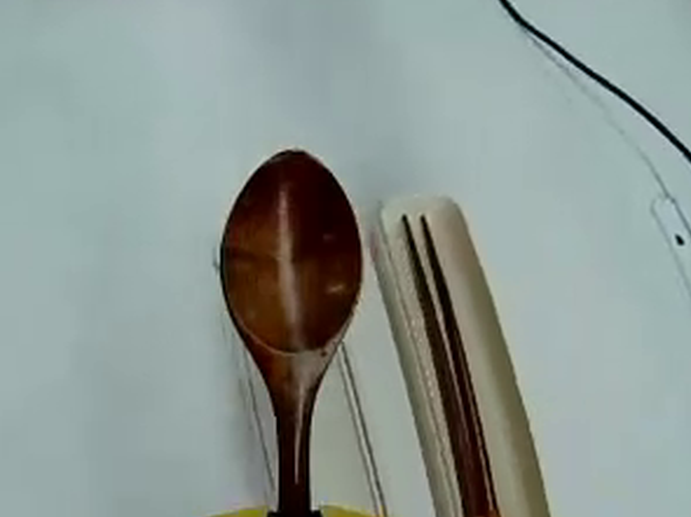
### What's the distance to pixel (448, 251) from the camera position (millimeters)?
279 mm

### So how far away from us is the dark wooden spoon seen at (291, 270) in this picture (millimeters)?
137 mm

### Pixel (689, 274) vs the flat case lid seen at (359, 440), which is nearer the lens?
The flat case lid seen at (359, 440)

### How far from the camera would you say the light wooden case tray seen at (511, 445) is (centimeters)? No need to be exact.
23 cm

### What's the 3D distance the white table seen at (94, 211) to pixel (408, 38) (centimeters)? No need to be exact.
29 cm

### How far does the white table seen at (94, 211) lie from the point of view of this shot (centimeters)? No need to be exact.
26 cm

